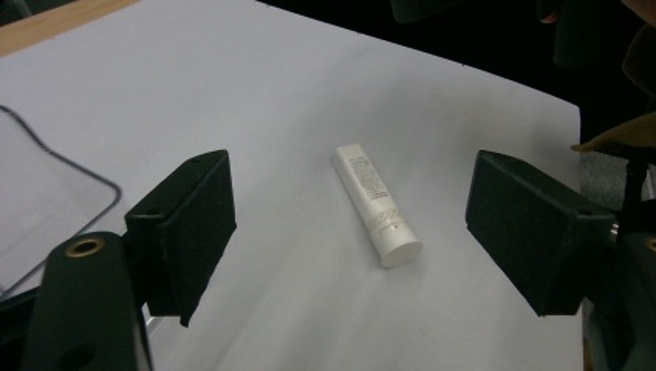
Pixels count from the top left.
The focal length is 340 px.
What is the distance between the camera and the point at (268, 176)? 24.2 centimetres.
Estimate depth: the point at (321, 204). 22.9 centimetres.
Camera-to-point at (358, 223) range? 22.2 centimetres.
